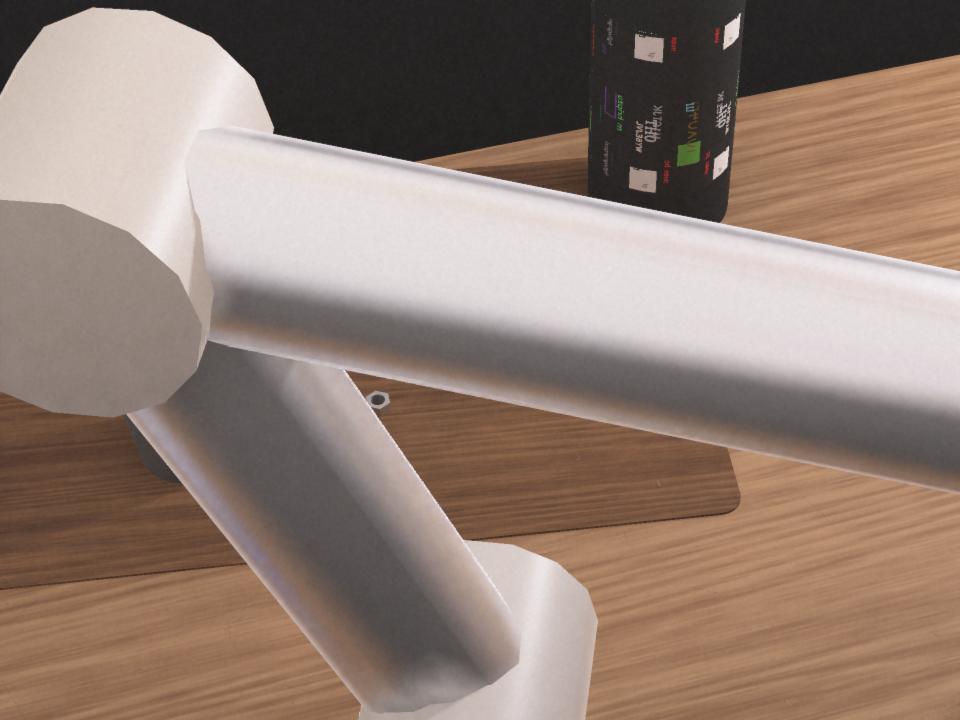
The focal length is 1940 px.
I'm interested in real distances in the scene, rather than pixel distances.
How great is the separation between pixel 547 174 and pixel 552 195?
652 millimetres

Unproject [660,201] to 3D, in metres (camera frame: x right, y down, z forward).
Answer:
(0.108, -0.095, 1.160)

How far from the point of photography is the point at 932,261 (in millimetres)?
1171

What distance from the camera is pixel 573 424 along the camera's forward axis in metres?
1.079

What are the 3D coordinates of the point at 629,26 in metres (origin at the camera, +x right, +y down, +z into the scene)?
(0.083, -0.186, 1.081)

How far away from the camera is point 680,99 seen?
1.107 metres

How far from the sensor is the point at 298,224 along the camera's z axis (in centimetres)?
56.8

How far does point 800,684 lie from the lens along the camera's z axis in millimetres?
952

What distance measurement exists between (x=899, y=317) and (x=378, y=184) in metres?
0.158

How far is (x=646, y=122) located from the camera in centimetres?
112.1

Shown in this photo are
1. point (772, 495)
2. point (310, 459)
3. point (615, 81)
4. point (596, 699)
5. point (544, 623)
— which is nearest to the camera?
point (310, 459)

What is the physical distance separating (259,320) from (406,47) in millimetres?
974

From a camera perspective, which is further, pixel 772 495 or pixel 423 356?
pixel 772 495

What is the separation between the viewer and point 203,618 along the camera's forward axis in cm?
98.9

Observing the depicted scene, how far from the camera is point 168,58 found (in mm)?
593

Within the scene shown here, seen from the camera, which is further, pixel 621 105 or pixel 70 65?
pixel 621 105

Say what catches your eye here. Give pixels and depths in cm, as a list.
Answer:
- nut (379, 399): 109.2 cm

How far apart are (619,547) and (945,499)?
0.584 feet
